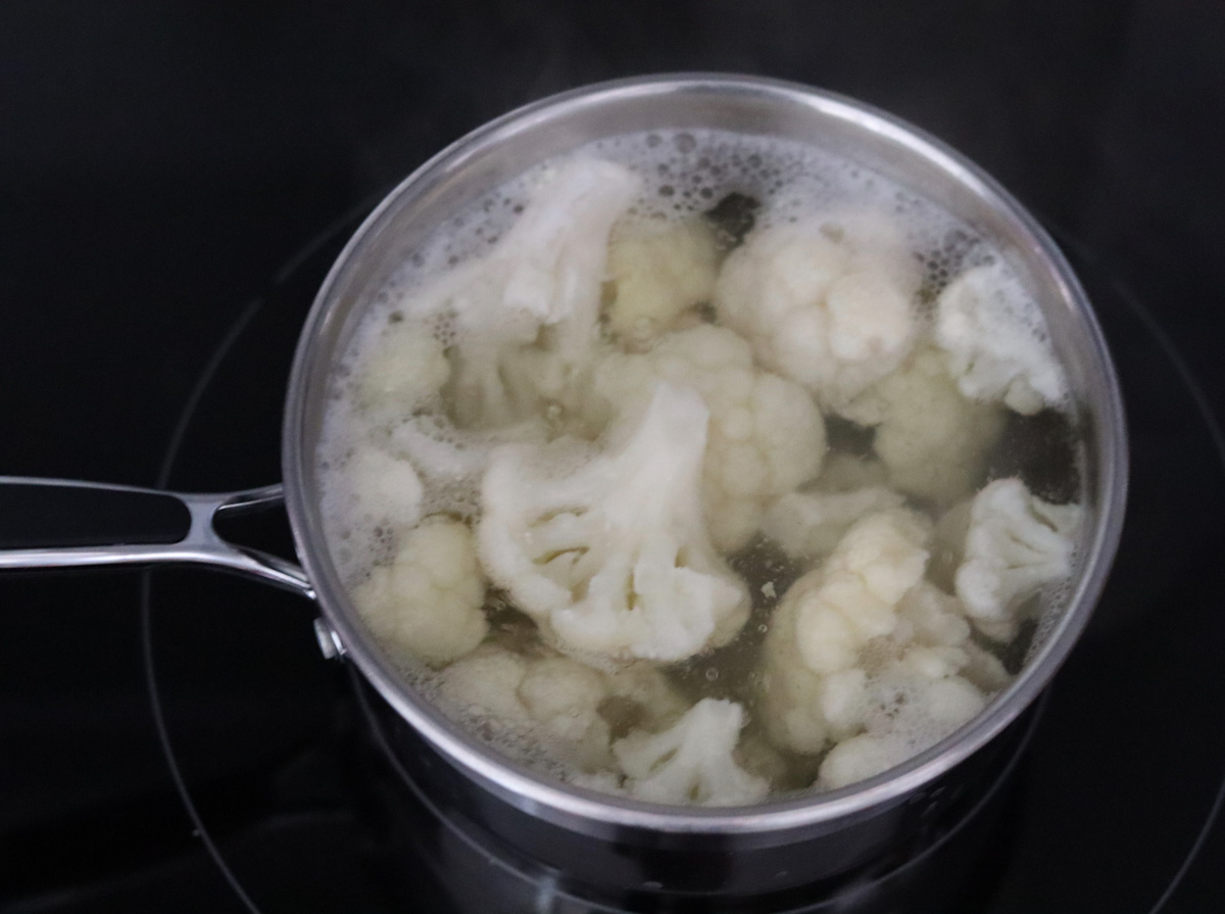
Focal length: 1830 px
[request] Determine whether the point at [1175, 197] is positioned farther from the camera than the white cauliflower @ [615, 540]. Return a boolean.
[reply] True
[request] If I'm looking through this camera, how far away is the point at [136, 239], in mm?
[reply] About 427 mm.
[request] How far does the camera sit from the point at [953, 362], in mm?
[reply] 370 mm.
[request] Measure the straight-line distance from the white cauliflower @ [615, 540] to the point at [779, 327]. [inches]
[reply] Around 2.3 in.
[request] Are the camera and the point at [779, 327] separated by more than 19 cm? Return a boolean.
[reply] True
